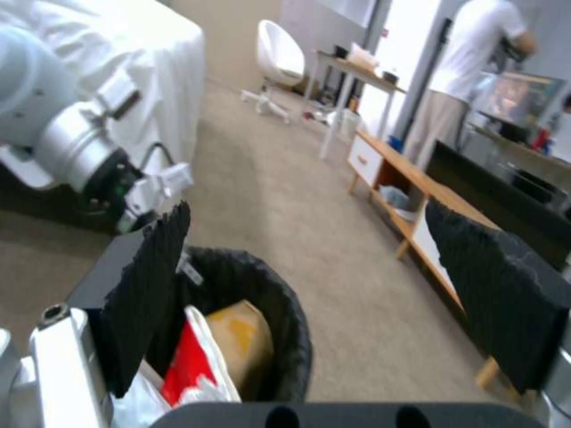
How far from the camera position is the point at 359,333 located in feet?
3.670

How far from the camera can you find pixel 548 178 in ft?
7.784

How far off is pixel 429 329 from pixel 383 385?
0.486 metres

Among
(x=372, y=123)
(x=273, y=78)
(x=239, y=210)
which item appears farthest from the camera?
(x=372, y=123)

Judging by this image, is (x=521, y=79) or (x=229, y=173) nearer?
(x=229, y=173)

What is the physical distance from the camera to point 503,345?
0.282 feet

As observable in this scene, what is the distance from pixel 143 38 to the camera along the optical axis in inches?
31.21

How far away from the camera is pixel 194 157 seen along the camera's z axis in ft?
5.846

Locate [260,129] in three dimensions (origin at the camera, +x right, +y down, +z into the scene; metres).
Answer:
(-0.251, -0.644, 2.891)

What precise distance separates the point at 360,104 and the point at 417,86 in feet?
3.890

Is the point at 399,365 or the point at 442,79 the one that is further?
the point at 442,79

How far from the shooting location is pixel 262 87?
394.7 cm

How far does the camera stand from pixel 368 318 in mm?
1211

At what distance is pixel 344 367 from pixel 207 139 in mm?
1580

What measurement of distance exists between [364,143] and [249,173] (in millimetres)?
945

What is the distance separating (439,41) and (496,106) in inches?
46.90

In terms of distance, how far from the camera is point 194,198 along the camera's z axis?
4.654 feet

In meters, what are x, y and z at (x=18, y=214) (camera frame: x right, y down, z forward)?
(-0.872, -0.001, 0.938)

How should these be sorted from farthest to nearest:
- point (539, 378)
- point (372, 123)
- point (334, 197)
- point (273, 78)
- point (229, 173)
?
point (372, 123) > point (273, 78) > point (334, 197) > point (229, 173) > point (539, 378)

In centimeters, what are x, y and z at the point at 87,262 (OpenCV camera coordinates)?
(-61.2, 10.9, 88.9)

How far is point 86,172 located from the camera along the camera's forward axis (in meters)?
0.347

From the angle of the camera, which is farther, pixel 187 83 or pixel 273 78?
pixel 273 78

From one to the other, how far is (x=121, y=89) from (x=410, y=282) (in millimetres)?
1567
